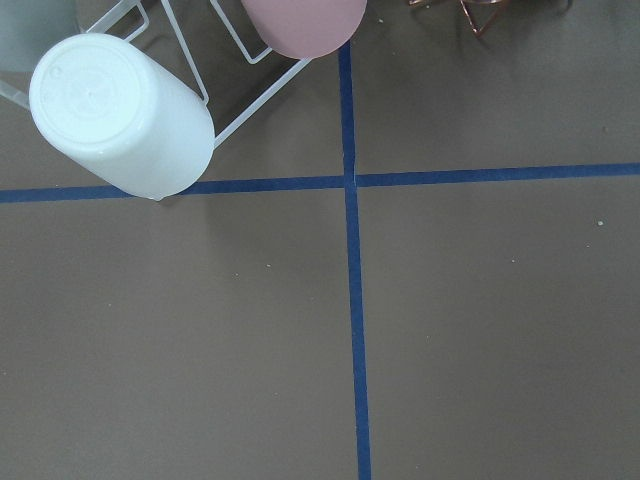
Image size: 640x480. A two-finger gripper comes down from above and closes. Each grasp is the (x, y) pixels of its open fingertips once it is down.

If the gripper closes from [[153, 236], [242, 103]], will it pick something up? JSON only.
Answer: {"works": false, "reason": "misses"}

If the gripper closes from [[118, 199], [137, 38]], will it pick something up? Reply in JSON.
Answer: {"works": true}

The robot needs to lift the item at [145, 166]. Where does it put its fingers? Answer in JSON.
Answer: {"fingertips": [[80, 185], [175, 55]]}

